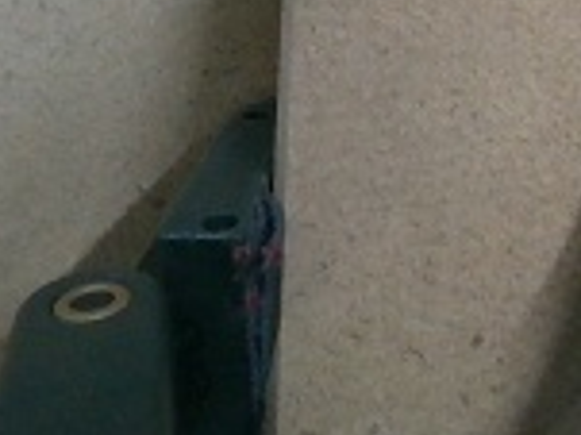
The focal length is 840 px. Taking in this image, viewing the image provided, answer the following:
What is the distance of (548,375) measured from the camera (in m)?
0.086

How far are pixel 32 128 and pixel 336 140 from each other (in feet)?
0.193

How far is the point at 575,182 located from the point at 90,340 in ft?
0.178

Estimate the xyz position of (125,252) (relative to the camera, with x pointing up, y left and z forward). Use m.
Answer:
(-0.005, 0.024, 0.129)

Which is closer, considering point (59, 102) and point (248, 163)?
point (248, 163)

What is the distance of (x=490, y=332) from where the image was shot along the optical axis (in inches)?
3.39

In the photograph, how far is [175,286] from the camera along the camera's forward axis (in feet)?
0.257

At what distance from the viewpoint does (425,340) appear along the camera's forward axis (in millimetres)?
85

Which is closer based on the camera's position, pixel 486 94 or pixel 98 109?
pixel 486 94

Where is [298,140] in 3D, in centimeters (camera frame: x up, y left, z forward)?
(0.8, -0.1, 8.8)

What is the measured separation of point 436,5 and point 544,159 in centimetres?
2.2

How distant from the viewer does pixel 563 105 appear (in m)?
0.094

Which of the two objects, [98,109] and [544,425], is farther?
[98,109]

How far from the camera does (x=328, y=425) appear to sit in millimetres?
82

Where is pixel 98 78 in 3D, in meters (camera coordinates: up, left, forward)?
(0.021, 0.029, 0.132)

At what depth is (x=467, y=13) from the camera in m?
0.095

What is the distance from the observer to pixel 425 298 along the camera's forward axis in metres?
0.086

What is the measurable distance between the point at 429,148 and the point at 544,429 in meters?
0.031

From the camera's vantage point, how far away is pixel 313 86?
9.0 centimetres

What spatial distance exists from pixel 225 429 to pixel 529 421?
0.099 ft
